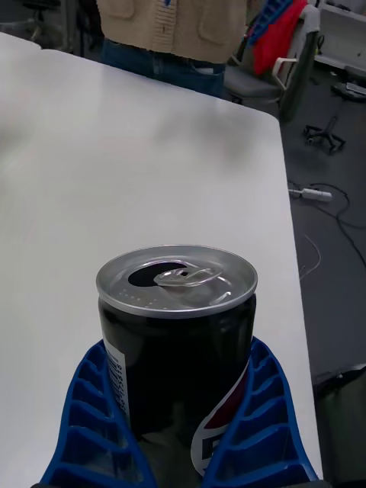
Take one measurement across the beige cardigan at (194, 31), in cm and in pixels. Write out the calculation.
Actual size ≈ 33.5 cm
Edges: (103, 31), (244, 31)
Size in pixels = 244 − 103 = 141 px
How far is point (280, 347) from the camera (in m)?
0.287
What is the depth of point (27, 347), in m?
0.239
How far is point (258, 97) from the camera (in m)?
2.193
